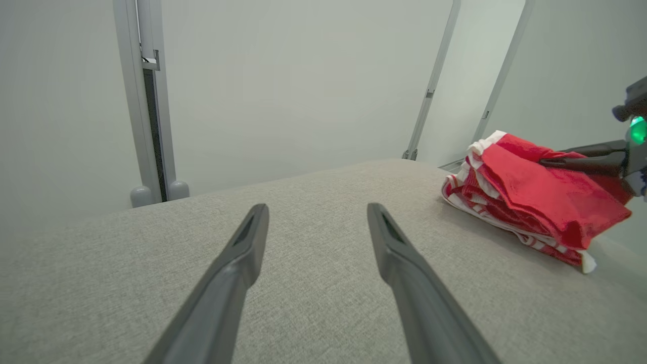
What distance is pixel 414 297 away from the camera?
0.07 metres

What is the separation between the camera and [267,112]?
0.63 meters

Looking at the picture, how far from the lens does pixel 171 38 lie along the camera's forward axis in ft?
1.45

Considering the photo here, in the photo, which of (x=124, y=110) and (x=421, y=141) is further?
(x=421, y=141)

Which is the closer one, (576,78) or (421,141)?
(576,78)

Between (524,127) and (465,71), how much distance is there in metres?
0.42

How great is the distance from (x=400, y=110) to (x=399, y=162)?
1.853 ft

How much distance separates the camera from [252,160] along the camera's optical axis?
2.186 feet

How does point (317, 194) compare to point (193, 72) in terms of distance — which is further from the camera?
point (193, 72)

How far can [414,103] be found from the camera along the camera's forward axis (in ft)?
3.39

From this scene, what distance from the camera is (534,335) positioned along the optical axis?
16.9 centimetres

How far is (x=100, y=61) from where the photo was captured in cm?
39.2

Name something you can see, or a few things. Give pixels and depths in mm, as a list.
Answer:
- garment [546,197]: 254 mm
- table [126,263]: 178 mm

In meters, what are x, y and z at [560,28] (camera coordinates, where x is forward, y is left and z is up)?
(0.817, -0.830, 0.576)

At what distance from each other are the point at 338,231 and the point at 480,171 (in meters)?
0.19

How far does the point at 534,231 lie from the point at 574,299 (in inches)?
2.96

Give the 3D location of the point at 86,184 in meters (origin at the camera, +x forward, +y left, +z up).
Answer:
(0.452, 0.443, 0.017)

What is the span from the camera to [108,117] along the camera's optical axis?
43.1 cm
